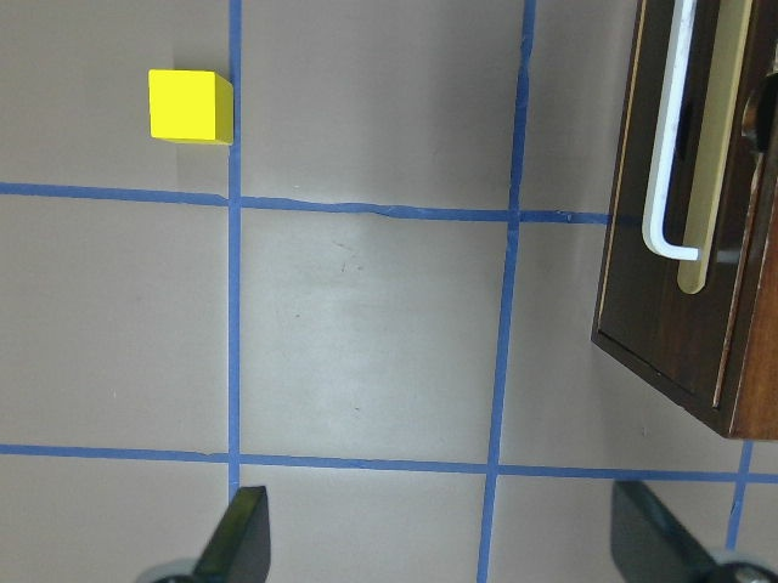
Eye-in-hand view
If you compare the block and the drawer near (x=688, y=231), the one nearest the gripper jaws is the drawer.
